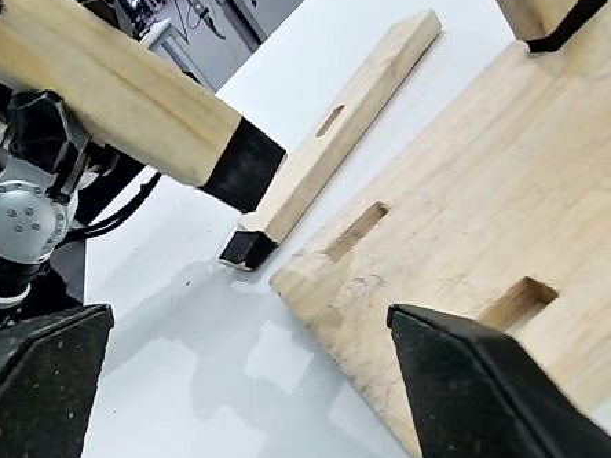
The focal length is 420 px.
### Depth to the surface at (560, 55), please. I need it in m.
0.200 m

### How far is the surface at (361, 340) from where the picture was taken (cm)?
15.7 cm

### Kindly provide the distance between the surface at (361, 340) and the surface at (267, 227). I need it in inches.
5.4 in

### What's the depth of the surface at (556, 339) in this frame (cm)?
11.4 cm

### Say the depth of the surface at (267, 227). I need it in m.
0.278 m

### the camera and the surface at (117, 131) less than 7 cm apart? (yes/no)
no

